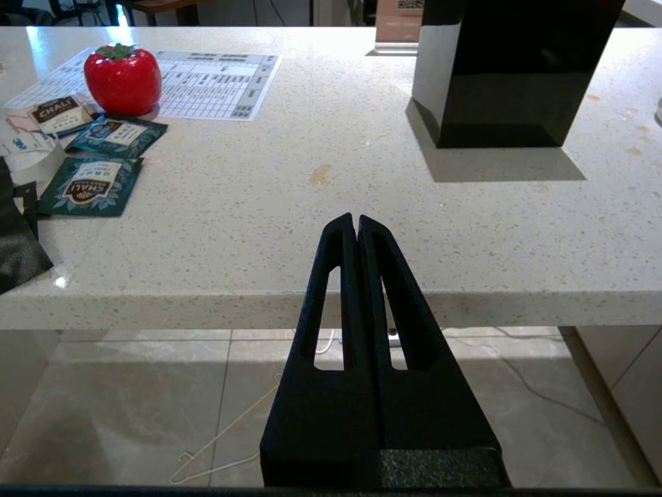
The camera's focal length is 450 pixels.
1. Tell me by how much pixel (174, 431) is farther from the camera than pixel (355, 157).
by 26.5 inches
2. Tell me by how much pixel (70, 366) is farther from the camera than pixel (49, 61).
by 24.2 inches
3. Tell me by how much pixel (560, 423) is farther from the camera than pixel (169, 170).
by 29.1 inches
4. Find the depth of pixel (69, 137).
Close to 18.7 inches.
